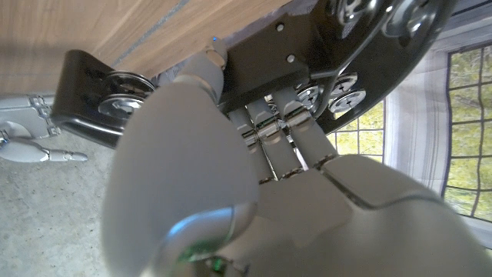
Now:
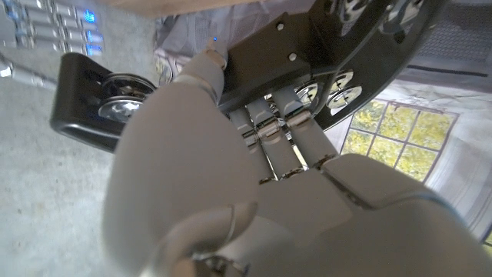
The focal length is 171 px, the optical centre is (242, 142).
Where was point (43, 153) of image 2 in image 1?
[76, 226]
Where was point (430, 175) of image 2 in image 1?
[385, 120]
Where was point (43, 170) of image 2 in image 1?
[78, 241]
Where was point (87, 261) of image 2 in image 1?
out of view
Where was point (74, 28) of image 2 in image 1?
hidden
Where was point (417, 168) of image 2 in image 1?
[375, 119]
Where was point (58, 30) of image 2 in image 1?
hidden
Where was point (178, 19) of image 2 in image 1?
[160, 78]
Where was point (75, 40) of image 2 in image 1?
hidden
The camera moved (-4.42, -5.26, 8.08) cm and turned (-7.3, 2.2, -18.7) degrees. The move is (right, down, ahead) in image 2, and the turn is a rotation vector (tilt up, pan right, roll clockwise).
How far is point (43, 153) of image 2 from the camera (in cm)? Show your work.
Match in image 1: (76, 226)
Lens distortion: small, but non-square pixels can throw off triangulation
Depth by eye ~ 65.9 cm
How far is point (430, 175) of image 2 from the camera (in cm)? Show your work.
Match in image 1: (385, 120)
Lens distortion: small
Corrected for the turn = (385, 120) rotated by (7.3, -2.2, 18.7) degrees = (378, 144)
Disparity in x = 378 - 430 = -52 px
Pixels from centre = 378 - 242 = 136 px
Depth = (focal length * move right - pixels from centre * move ahead) / disparity = (171 * (-4.42) - 136 * 8.08) / (-52) = (-755.82 - 1098.88) / (-52) = -1854.7 / (-52) = 35.7 cm
